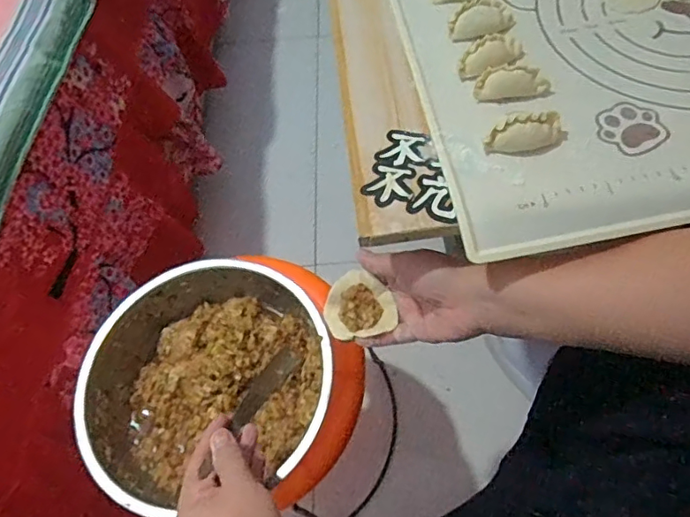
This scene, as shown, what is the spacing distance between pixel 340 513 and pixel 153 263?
1.494 feet

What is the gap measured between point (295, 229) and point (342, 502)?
20.72 inches

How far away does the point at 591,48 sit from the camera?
43.1 cm

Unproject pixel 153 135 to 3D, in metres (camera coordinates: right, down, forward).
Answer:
(-0.298, -0.193, 0.824)

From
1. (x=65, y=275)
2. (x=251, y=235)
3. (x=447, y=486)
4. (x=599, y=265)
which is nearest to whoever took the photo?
(x=599, y=265)

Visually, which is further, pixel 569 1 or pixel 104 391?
pixel 104 391

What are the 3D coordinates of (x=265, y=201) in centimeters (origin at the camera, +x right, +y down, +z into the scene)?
(-16.4, -12.1, 109.6)

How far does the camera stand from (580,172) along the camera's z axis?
1.227 ft

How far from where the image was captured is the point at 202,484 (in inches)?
15.30

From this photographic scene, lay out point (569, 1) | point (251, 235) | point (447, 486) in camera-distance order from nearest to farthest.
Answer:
point (569, 1) < point (447, 486) < point (251, 235)

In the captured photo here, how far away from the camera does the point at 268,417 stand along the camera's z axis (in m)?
0.538

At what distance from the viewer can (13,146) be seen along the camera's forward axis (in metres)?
0.532

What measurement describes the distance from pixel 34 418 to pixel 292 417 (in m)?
0.267

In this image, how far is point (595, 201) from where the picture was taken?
0.365 metres

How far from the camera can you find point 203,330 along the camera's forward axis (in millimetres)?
556

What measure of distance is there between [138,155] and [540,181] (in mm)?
618

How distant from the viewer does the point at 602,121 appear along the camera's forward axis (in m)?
0.396

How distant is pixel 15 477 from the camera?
54.3 cm

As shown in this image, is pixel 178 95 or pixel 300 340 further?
pixel 178 95

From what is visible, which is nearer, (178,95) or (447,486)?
(447,486)

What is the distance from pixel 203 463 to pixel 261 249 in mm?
734

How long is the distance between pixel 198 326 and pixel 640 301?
0.407 meters

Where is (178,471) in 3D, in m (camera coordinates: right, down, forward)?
(-0.154, 0.196, 0.512)
